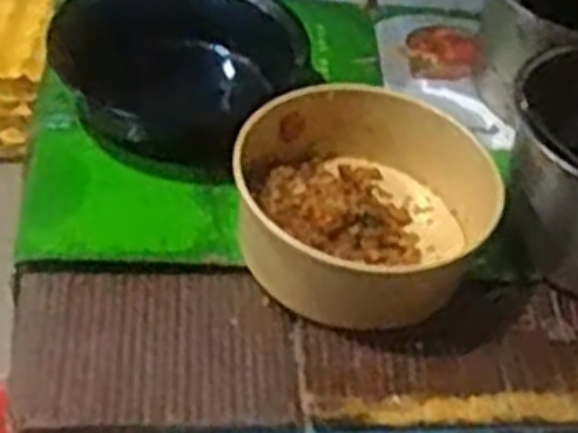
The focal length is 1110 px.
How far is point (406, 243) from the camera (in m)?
0.648
